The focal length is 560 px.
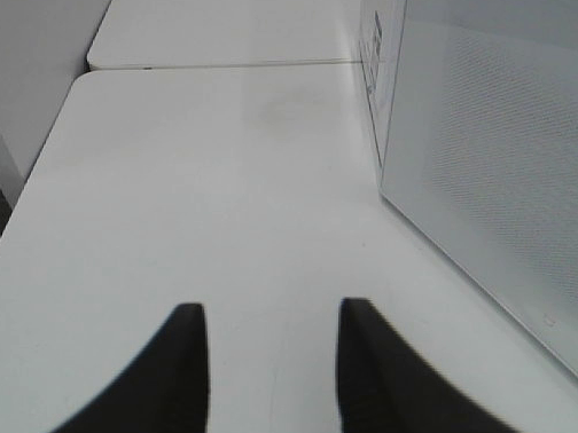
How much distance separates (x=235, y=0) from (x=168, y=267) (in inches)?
19.19

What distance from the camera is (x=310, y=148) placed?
1.935 feet

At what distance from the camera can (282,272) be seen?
1.586 feet

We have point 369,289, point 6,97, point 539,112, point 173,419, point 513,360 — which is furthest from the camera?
point 6,97

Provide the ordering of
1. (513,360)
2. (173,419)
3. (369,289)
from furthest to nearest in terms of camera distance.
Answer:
(369,289)
(513,360)
(173,419)

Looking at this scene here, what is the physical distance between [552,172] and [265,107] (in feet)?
1.191

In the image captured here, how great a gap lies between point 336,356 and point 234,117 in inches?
12.41

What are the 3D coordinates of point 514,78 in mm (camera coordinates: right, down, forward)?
(132, -81, 337)

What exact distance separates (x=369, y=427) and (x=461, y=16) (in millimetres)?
308

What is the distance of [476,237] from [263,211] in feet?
0.632

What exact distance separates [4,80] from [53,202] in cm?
12.4

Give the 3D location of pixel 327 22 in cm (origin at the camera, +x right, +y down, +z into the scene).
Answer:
(5.2, -26.4, 76.2)

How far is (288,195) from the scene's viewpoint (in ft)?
1.788

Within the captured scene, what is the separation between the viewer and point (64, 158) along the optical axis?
1.950ft

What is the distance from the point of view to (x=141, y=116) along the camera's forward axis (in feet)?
2.100

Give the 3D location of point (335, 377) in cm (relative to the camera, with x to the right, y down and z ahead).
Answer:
(3.3, 11.6, 41.9)

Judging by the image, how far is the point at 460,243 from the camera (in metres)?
0.455

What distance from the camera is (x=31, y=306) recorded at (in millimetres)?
469

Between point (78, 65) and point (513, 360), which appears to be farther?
point (78, 65)

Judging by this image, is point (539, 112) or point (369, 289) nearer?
point (539, 112)

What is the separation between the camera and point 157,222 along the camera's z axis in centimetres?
52.7

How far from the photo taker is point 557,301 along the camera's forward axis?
39.0cm

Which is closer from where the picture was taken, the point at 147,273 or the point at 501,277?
the point at 501,277
